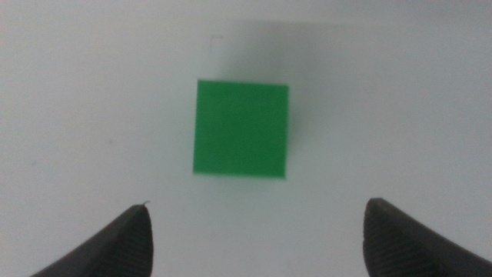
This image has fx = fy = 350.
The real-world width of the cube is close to 0.050 m.
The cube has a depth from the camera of 0.181 m.
